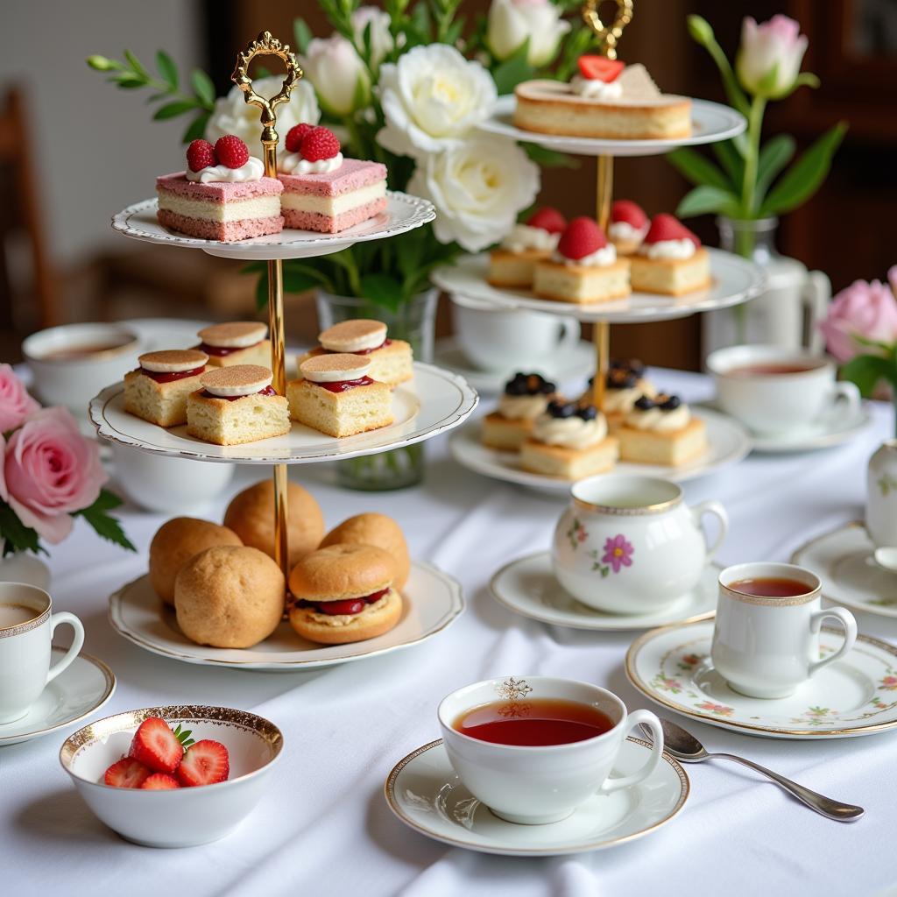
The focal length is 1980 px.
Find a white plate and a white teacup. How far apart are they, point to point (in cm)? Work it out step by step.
White plate: pixel (300, 442), depth: about 112.4 cm
White teacup: pixel (542, 766), depth: about 94.2 cm
Gap across the image: about 20.1 cm
Depth gap = 112.4 - 94.2 = 18.2 cm
Distance = sqrt(gap across the image^2 + depth gap^2) = sqrt(20.1^2 + 18.2^2) = 27.1 cm
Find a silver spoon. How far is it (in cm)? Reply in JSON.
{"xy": [699, 755], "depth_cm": 104.0}
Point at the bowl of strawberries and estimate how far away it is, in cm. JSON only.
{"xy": [173, 771], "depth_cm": 97.9}
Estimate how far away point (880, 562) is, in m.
1.232
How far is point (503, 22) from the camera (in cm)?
146.2
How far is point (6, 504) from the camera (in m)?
1.208
